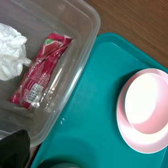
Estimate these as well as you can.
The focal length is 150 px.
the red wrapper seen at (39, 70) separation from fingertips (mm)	188
